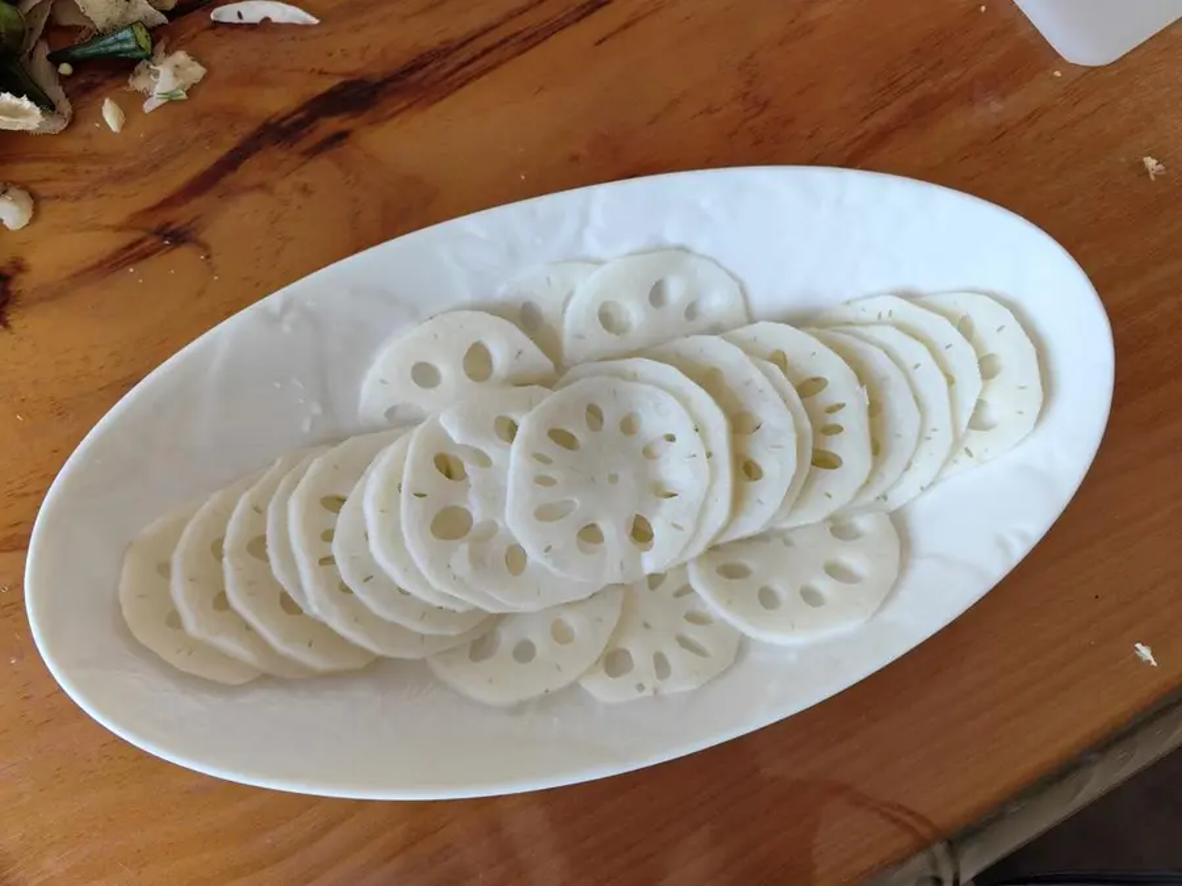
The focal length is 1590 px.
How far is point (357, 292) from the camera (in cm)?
48.4
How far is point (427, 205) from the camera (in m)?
0.514
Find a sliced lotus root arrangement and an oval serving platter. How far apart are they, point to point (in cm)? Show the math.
Sliced lotus root arrangement: at (591, 486), depth ≈ 49.0 cm
Oval serving platter: at (466, 261), depth ≈ 48.8 cm
Difference in the image plane ≈ 7.9 cm
Depth difference = 49.0 − 48.8 = 0.2 cm
Straight-line distance = √(difference in the image plane² + depth difference²) = √(7.9² + 0.2²) = 7.9 cm
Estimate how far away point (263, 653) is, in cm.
47.8
